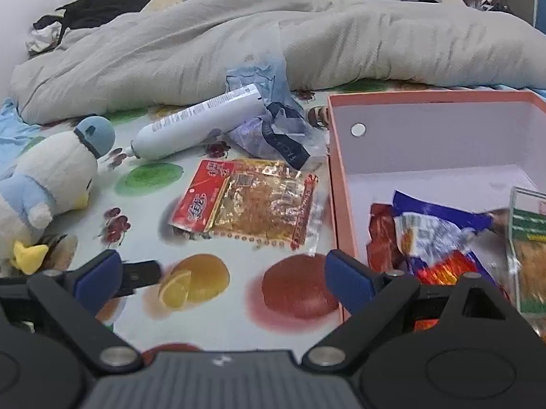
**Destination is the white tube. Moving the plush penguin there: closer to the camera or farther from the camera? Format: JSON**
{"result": "farther"}

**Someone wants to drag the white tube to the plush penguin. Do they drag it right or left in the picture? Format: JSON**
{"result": "left"}

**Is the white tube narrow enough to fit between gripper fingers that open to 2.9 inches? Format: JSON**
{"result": true}

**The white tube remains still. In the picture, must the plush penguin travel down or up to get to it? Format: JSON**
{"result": "up"}

